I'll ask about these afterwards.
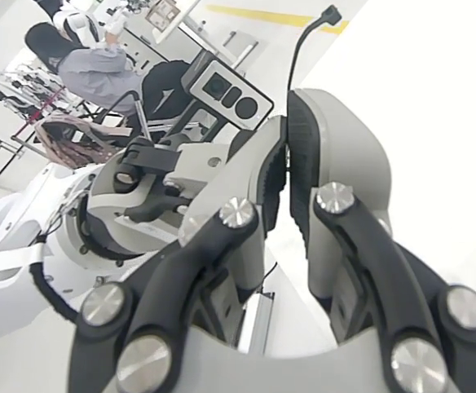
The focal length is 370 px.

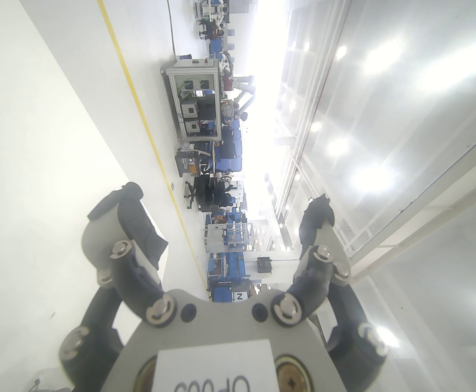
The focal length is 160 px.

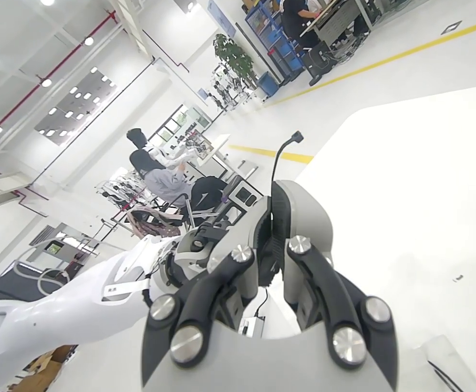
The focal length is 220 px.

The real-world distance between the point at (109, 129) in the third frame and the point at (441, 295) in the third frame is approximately 699.7 centimetres.
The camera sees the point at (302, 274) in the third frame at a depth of 7.9 centimetres.
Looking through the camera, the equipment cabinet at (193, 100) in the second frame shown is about 310.2 centimetres away.
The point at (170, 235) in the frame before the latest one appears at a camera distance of 278.3 centimetres.
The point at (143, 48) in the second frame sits 208.0 centimetres from the camera.
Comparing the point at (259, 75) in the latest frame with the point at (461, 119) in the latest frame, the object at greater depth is the point at (259, 75) in the latest frame.
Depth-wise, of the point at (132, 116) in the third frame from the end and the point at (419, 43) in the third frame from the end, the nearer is the point at (419, 43) in the third frame from the end.
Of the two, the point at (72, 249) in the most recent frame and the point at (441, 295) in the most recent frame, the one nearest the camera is the point at (441, 295) in the most recent frame.
